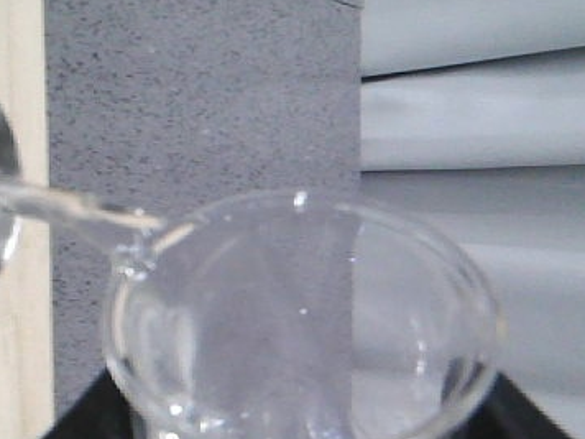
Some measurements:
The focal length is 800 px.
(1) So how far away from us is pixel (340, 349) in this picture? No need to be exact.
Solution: 14 cm
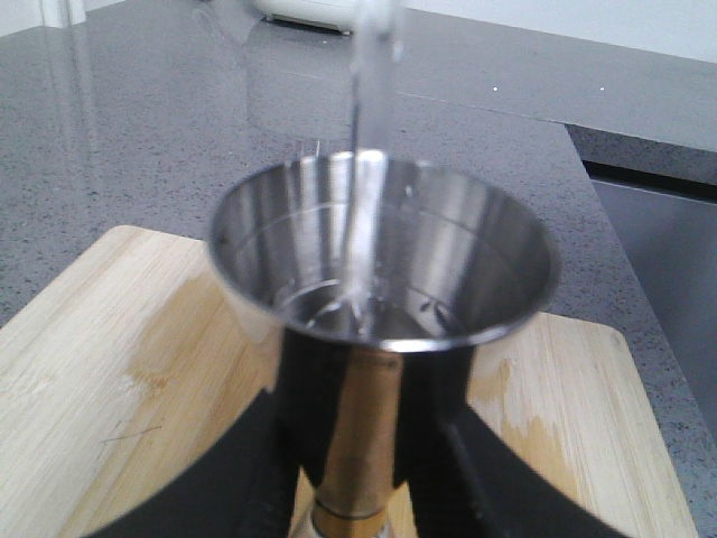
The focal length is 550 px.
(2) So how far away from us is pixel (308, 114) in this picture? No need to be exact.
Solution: 55 cm
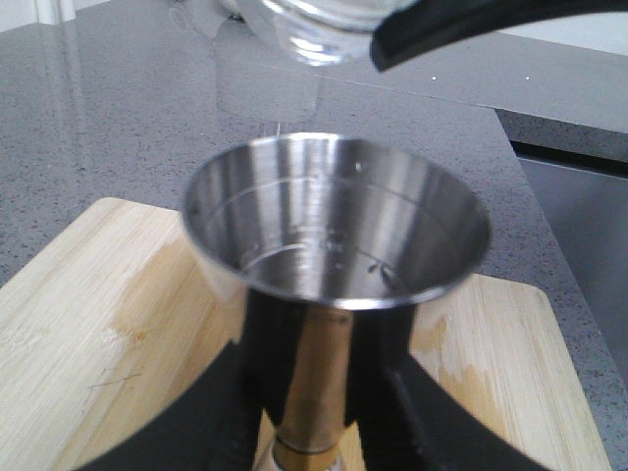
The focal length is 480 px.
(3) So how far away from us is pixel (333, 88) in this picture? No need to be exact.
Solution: 62 cm
